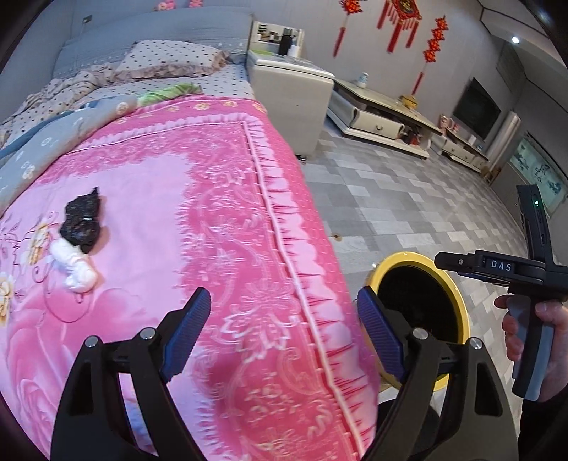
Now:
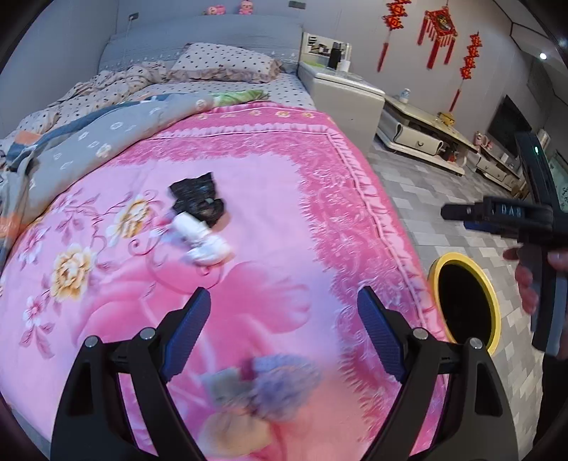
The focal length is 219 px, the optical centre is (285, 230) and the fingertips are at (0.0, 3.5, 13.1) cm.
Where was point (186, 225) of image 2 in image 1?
[59, 251]
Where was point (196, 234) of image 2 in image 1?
[67, 261]
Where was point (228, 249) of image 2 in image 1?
[93, 276]
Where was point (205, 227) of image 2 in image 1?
[76, 251]
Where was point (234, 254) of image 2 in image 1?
[104, 279]
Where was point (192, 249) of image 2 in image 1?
[68, 276]
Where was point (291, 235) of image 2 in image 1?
[160, 254]
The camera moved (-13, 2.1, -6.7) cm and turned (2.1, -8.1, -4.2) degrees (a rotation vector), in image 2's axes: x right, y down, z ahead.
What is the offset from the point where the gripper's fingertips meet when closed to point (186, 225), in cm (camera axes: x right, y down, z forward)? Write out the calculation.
In image 1: (59, 251)
Lens distortion: too large to triangulate
Depth: about 26.7 cm
Right of the camera: about -13.0 cm
Down from the camera: about -0.7 cm
From the fingertips = (right, down, depth) - fingertips = (-13.0, -0.7, 26.7) - (0.0, 3.5, 13.1) = (-13.0, -4.2, 13.6) cm
Between the fingers? no
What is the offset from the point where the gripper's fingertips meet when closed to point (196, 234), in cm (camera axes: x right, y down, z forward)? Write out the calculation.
In image 1: (67, 261)
Lens distortion: too large to triangulate
Depth: about 26.6 cm
Right of the camera: about -11.4 cm
Down from the camera: about 0.5 cm
From the fingertips = (right, down, depth) - fingertips = (-11.4, 0.5, 26.6) - (0.0, 3.5, 13.1) = (-11.4, -3.0, 13.5) cm
Between the fingers? no
